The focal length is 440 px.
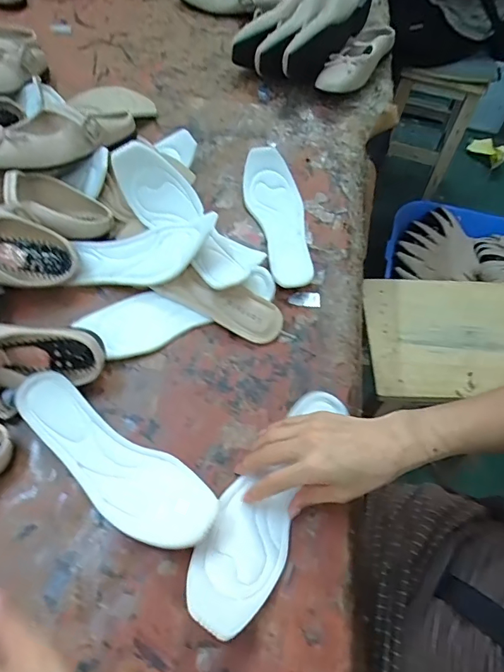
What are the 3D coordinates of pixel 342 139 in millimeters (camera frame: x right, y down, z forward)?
(149, -322, 721)

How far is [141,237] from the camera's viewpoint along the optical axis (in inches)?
21.83

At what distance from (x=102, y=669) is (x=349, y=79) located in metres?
0.839

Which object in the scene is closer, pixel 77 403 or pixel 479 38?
pixel 77 403

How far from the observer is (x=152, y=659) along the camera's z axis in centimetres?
36.1

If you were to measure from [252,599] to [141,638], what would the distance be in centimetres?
9.8

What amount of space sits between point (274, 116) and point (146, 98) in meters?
0.219

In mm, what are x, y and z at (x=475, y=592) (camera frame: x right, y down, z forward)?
(195, 223, 383)

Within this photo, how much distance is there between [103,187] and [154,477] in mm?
387

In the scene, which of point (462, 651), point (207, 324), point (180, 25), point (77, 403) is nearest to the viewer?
point (462, 651)

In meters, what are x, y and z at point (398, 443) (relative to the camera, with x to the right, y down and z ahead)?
(0.127, 0.093, 0.380)

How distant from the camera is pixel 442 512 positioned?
0.474 m

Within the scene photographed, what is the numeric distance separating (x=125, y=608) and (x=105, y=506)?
8.7 cm

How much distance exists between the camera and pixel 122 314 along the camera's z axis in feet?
1.725

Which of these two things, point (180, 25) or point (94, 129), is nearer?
point (94, 129)

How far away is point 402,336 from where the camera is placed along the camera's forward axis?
30.20 inches

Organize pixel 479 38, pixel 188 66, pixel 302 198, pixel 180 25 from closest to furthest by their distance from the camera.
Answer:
pixel 302 198, pixel 188 66, pixel 180 25, pixel 479 38

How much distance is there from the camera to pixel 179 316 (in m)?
0.529

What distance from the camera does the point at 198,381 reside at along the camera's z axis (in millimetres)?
487

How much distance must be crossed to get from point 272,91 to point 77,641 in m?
0.806

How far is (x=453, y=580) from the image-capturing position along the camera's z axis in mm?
408

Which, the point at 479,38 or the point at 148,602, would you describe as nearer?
the point at 148,602

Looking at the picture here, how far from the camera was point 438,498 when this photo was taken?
496 millimetres
